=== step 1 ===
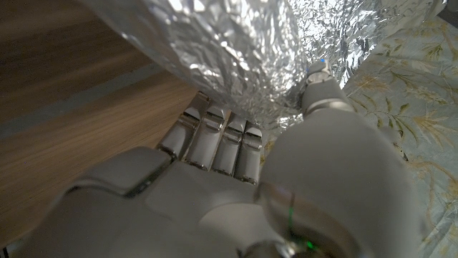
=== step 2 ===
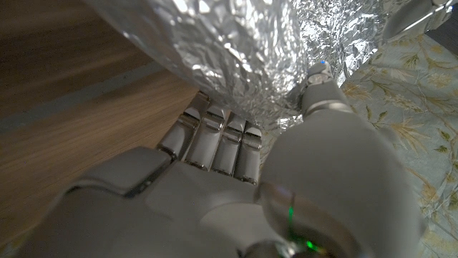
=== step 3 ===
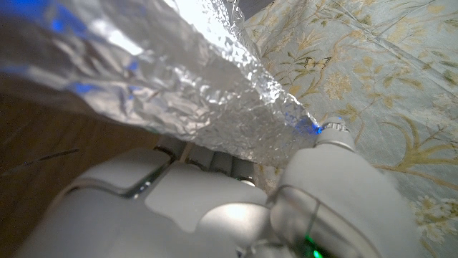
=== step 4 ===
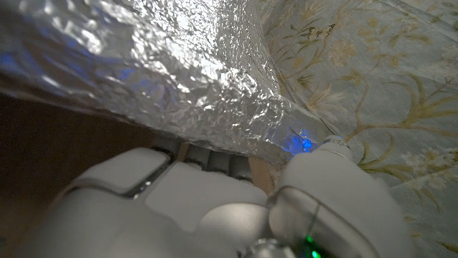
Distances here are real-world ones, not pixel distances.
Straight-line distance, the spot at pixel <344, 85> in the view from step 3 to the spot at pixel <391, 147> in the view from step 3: 7.8 inches.
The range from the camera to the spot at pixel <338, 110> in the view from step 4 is 17.2 inches.
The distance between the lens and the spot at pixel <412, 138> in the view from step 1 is 16.8 inches.
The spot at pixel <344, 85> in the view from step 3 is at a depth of 18.7 inches.
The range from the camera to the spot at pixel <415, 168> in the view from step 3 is 13.2 inches.
